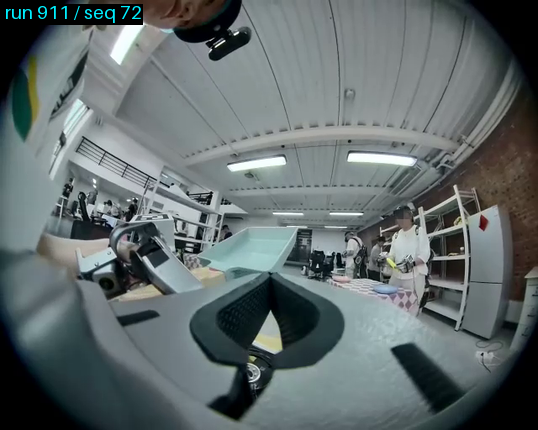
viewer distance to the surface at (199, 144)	230 centimeters
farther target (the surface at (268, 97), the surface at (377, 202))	The surface at (377, 202)
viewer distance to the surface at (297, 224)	586 centimeters
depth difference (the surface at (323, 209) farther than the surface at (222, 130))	316 centimeters
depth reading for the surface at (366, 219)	493 centimeters
